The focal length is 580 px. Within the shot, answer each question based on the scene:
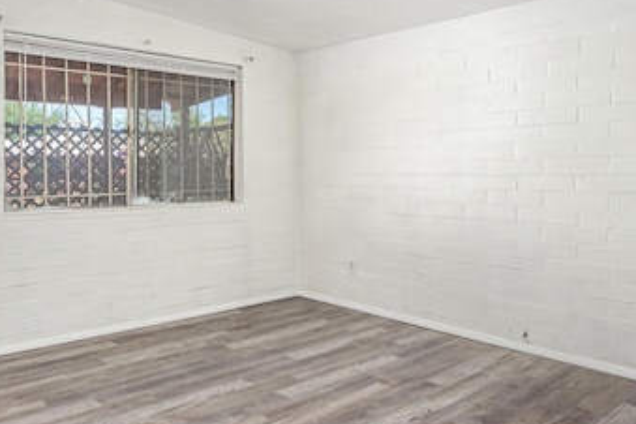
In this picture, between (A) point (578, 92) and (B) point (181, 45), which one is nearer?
(A) point (578, 92)

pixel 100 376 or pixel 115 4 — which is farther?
pixel 115 4

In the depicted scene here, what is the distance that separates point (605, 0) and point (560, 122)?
846 mm

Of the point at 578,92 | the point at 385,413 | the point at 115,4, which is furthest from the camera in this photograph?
the point at 115,4

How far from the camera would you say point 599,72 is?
370 centimetres

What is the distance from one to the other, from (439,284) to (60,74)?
348cm

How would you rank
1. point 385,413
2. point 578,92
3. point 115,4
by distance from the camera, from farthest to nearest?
point 115,4 > point 578,92 > point 385,413

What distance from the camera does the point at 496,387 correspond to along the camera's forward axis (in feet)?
11.8

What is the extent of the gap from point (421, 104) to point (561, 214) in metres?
1.52

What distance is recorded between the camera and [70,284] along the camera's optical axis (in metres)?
4.60

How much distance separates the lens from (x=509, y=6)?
4.15 m

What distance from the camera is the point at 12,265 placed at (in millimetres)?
4317

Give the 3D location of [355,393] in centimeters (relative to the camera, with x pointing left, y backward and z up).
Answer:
(-23, -352, -106)

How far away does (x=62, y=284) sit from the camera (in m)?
4.56

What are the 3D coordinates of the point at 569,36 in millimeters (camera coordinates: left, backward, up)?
(-1734, -3836, 1214)

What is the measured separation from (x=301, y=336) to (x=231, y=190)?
1.73 metres

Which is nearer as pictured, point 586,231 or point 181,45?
point 586,231

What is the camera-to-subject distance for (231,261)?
18.3 feet

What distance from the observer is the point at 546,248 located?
408cm

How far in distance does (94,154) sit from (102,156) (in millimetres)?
63

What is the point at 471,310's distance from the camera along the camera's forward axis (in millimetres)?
4593

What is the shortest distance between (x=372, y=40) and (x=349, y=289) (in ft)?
7.77

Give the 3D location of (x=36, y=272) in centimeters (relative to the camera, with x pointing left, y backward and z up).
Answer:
(209, -443, -44)
